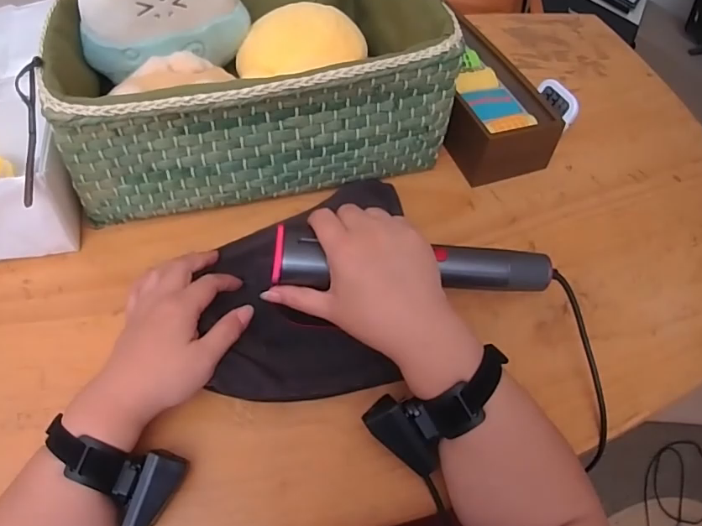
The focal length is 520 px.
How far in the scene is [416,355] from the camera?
1.180ft

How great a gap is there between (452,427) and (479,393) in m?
0.032

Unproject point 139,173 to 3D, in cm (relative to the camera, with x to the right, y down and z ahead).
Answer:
(-19.2, -8.1, 43.8)

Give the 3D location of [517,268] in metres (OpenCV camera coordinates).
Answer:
(0.144, 0.008, 0.426)

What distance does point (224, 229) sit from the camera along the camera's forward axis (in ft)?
1.675

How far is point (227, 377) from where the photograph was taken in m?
0.387

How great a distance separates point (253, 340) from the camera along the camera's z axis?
1.346 ft

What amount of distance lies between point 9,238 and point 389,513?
1.403ft

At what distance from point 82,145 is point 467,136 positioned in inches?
15.87

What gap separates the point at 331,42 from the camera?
53.4 cm

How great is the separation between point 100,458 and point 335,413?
0.629 feet

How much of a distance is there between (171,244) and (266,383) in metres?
0.187

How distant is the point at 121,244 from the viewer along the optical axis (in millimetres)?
481

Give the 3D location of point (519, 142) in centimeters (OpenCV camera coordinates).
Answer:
(19.4, -12.4, 54.5)

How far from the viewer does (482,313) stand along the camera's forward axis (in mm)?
493

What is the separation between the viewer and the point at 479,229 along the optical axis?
0.538m

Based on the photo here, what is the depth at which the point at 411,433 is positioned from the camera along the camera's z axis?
376 mm
